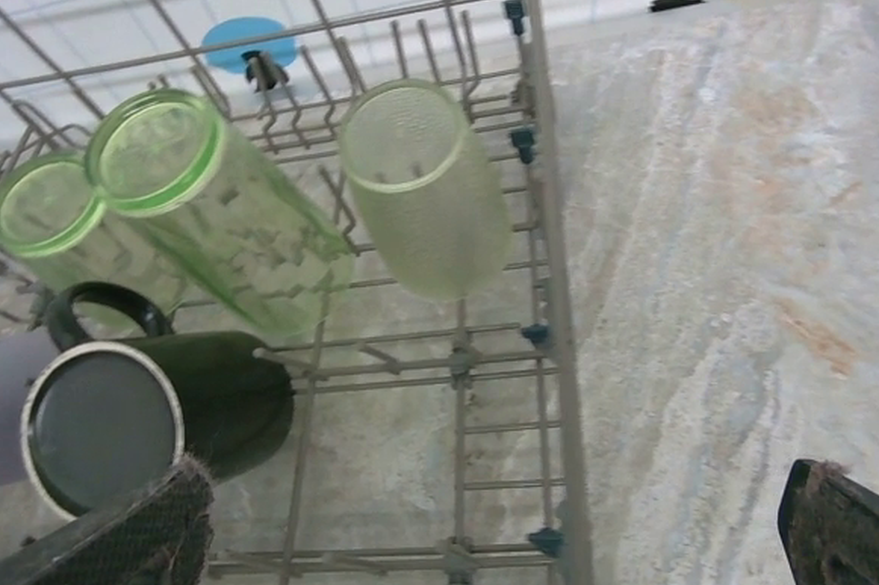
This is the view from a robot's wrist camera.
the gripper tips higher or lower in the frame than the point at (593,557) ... higher
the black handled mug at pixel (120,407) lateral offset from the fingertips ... left by 15.8 centimetres
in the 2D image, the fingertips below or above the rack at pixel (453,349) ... below
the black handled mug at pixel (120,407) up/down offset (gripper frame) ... down by 8.6 centimetres
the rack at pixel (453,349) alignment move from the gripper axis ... left by 2.0 centimetres, down by 10.8 centimetres
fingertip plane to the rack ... 21.1 centimetres
